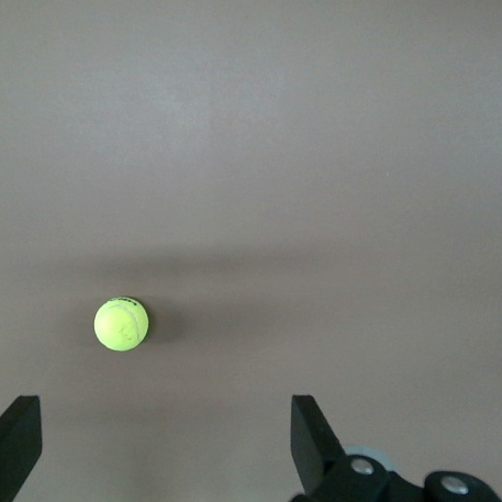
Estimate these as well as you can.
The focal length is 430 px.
Along the approach direction, how far is the tennis ball at pixel <121, 321> past the fingertips? Round it. Reply in plain English.
=> 33 cm along the approach axis.
left or right for the tennis ball at pixel <121, 321>
Reply in plain English.
=> Left for the tennis ball at pixel <121, 321>.
